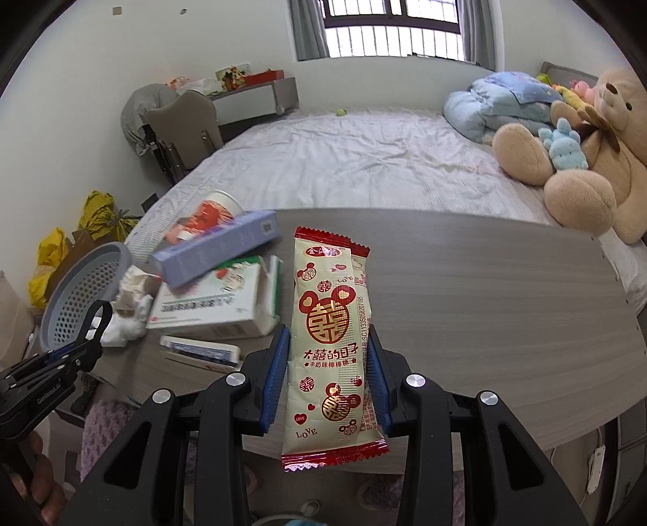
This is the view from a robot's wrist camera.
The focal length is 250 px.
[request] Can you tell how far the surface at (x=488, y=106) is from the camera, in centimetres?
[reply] 71.2 cm or so.
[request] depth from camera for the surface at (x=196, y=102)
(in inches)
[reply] The camera is 35.0 in from the surface at (x=196, y=102).
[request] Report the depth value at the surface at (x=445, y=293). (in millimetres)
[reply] Close to 227 mm.
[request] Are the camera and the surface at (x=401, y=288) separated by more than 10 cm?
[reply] Yes.
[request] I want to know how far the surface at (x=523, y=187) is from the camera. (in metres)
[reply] Its depth is about 0.544 m.
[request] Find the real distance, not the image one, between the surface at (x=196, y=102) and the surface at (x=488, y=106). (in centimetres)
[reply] Looks like 136.6 cm.
